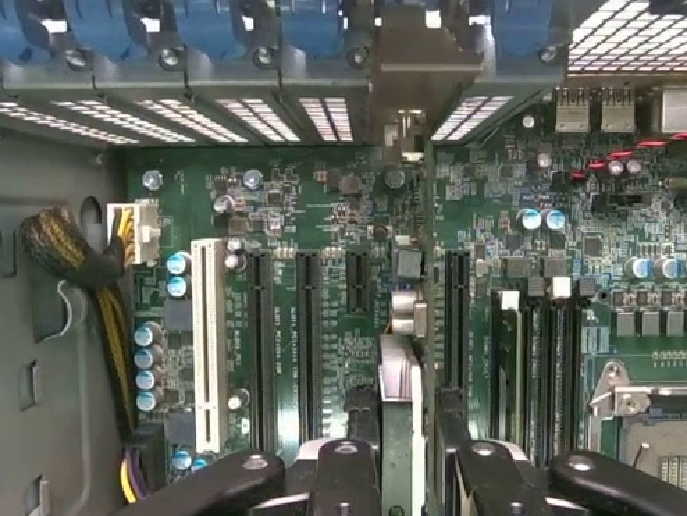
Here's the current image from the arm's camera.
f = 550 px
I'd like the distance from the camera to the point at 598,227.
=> ~22 centimetres
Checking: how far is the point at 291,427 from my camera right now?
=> ~23 centimetres
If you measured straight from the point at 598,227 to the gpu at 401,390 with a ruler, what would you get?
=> ~13 centimetres
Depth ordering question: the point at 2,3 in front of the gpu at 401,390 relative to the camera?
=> yes
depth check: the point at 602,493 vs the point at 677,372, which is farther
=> the point at 677,372
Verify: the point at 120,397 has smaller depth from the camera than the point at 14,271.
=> no
